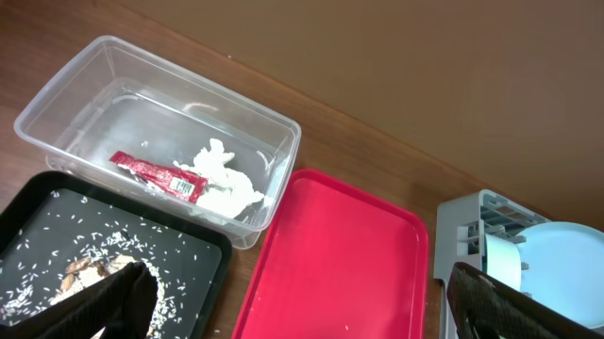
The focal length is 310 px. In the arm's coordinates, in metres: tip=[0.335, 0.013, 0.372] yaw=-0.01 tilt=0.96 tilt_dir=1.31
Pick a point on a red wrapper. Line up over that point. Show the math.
Red wrapper: at (181, 183)
Going straight down, the gripper lands at: (208, 309)
Offset right in the picture ≈ -0.063 m
Offset up in the picture ≈ 0.165 m
Picture right, in the arm's axes = (cos(yaw), sin(yaw)) = (cos(-0.01), sin(-0.01)) = (1.000, -0.010)
Picture up, in the arm's axes = (-sin(yaw), cos(yaw)) = (0.010, 1.000)
Move = offset right × picture right + offset up × picture up = -0.063 × (1.000, -0.010) + 0.165 × (0.010, 1.000) = (-0.061, 0.166) m
Target = tip + move = (0.335, 0.013) + (-0.061, 0.166) = (0.274, 0.179) m
Length of the move = √((-0.061)² + 0.166²) = 0.177 m
Lined up before the move (within 0.02 m)? 0.177 ≥ 0.02, so no
